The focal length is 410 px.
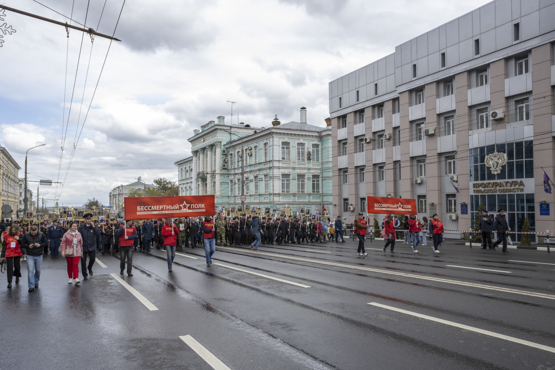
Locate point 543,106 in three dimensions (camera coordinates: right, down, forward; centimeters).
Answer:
(1488, -437, 2295)

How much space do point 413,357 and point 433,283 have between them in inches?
213

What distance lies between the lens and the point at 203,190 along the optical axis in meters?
70.0

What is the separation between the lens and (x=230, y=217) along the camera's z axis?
26.4 meters

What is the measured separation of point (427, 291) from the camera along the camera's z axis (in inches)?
355

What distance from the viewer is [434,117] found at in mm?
29520

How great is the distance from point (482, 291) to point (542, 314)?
204 cm

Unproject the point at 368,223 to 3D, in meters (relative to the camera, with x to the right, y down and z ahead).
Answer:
(7.80, 3.31, 35.02)

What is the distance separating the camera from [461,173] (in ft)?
90.6

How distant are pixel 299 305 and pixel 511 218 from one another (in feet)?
70.1

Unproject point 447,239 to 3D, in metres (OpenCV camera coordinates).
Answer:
(11.25, 3.62, 27.17)

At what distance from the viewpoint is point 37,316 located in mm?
7426

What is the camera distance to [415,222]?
18.5m

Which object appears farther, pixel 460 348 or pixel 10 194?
pixel 10 194

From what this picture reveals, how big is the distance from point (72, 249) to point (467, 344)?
9438 millimetres

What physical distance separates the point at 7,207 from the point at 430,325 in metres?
30.8

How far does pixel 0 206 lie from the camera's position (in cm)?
7128

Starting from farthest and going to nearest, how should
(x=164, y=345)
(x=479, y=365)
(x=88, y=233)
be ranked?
(x=88, y=233), (x=164, y=345), (x=479, y=365)

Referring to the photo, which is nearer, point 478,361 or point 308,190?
point 478,361

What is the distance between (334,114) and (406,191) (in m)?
12.0

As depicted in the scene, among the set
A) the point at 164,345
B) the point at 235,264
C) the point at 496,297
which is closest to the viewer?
the point at 164,345

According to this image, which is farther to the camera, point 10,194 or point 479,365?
point 10,194

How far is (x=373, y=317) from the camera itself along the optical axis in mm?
6907
